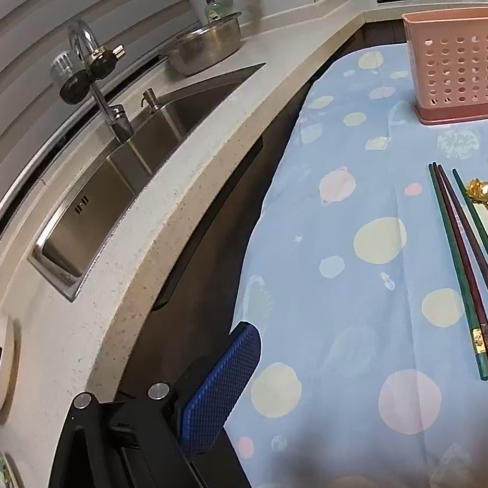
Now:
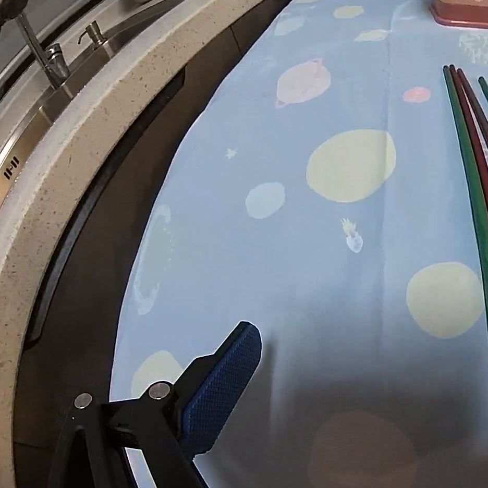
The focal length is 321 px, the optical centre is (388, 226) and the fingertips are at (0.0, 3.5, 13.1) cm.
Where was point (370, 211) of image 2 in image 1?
[396, 266]
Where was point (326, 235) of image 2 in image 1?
[372, 283]
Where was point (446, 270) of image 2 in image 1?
[441, 293]
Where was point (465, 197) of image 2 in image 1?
[448, 251]
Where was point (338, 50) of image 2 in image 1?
[355, 158]
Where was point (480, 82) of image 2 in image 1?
[453, 173]
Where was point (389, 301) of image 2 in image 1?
[413, 312]
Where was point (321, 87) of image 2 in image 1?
[350, 188]
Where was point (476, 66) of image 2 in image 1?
[450, 160]
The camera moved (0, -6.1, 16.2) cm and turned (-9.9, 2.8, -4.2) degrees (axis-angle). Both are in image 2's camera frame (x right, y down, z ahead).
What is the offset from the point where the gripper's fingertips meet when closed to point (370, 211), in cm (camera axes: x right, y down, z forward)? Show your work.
In image 1: (396, 266)
Lens distortion: small
With the camera's turn undone = (396, 266) rotated by (9.9, -2.8, 4.2) degrees = (379, 210)
Disparity in x = 379 - 370 = 9 px, too small to triangulate
Estimated depth ≈ 16.0 cm
Right of the camera = (x - centre x) * depth / focal length = (370 - 388) * 16.0 / 321 = -0.9 cm
Down from the camera = (y - centre y) * depth / focal length = (211 - 226) * 16.0 / 321 = -0.7 cm
Offset = (right, down, depth) - fingertips = (-0.9, -0.7, 16.0) - (0.0, 3.5, 13.1) = (-0.9, -4.2, 2.9) cm
Between the fingers? no
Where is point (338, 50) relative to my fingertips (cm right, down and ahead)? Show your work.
In image 1: (355, 158)
Lens distortion: too large to triangulate
Estimated depth ≈ 24.5 cm
Right of the camera ≈ -4.3 cm
Down from the camera ≈ -15.2 cm
Offset = (right, down, depth) - fingertips = (-4.3, -15.2, 24.5) - (0.0, 3.5, 13.1) = (-4.3, -18.7, 11.4) cm
Between the fingers? no
